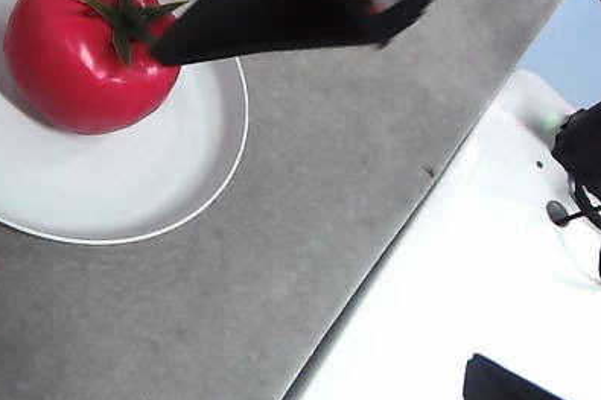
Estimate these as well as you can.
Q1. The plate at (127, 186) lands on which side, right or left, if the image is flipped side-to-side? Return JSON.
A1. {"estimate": "right"}

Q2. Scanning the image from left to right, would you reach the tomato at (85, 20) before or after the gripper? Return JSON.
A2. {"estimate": "before"}

